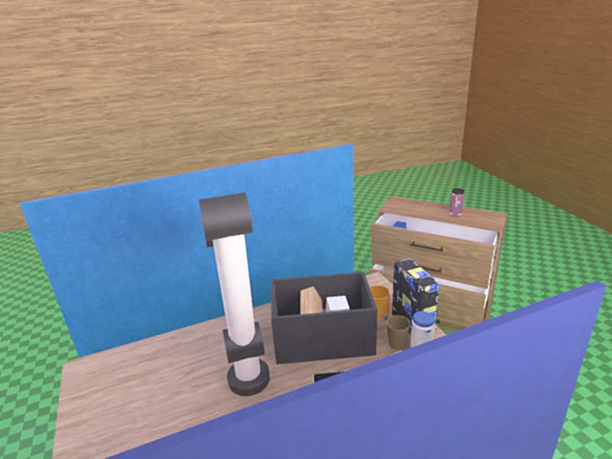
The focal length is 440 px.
Q1. How far does the cup near 398,336 lie from the point of view of this shot?
A1. 4.2 feet

Q2. camera to the jar near 422,328 longer than camera to pixel 94,231? Return a boolean.
A2. false

Q3. distance camera the box near 413,291
A3. 4.3 feet

